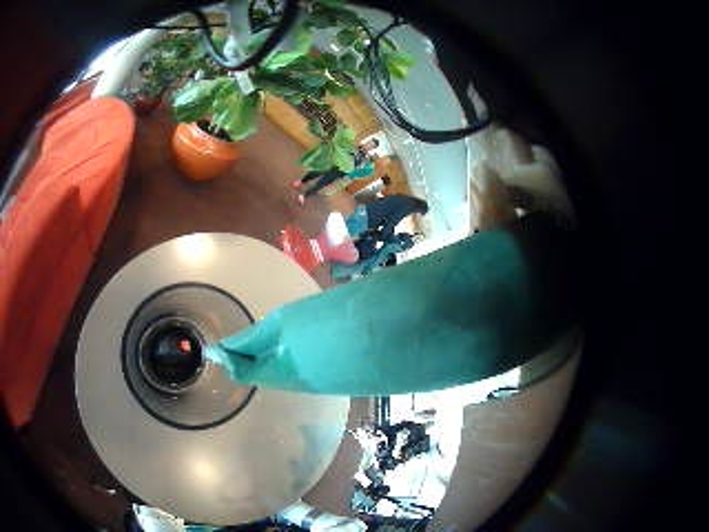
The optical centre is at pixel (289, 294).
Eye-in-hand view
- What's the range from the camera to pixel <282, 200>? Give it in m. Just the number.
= 2.214
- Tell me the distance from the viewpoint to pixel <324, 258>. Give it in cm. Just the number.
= 148.4
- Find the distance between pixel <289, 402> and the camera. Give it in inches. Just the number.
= 17.0
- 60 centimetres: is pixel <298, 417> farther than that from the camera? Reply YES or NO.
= NO.
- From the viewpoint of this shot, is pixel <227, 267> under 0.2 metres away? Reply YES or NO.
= NO.
